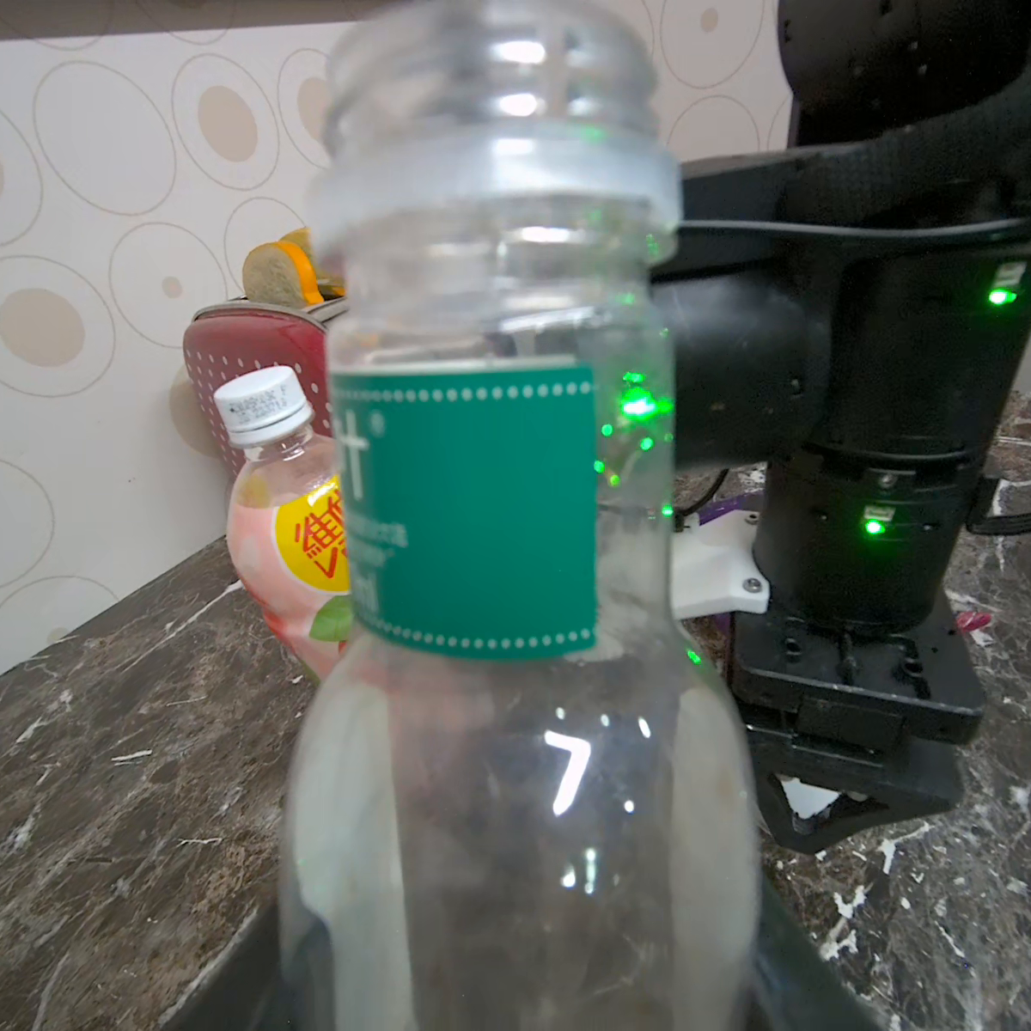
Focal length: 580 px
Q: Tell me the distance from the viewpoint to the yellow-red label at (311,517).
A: about 21.6 centimeters
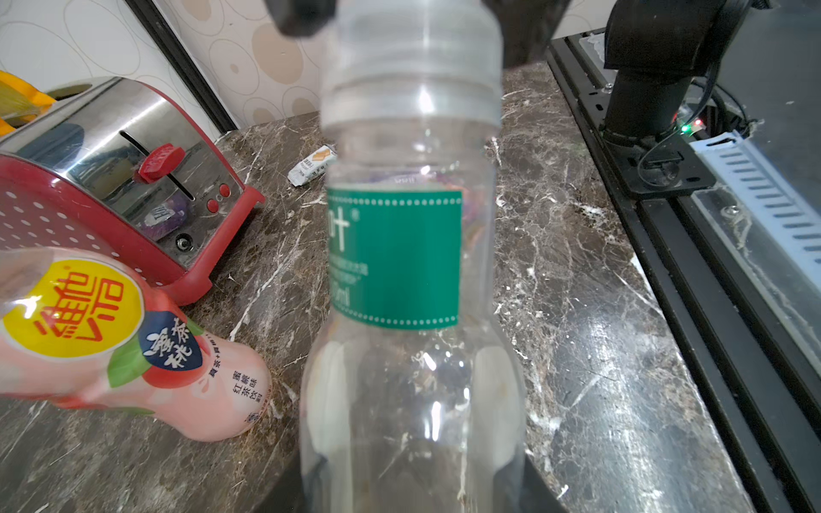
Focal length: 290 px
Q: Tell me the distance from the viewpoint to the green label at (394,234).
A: about 5.7 centimeters
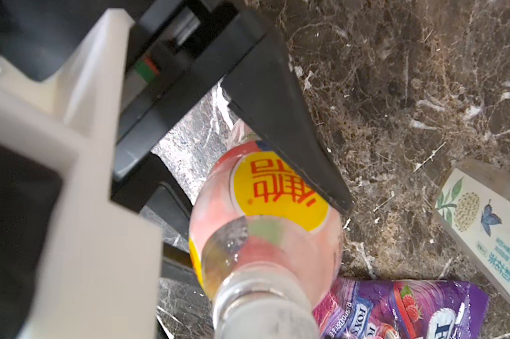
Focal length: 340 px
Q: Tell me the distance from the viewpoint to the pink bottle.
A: about 11.9 centimeters
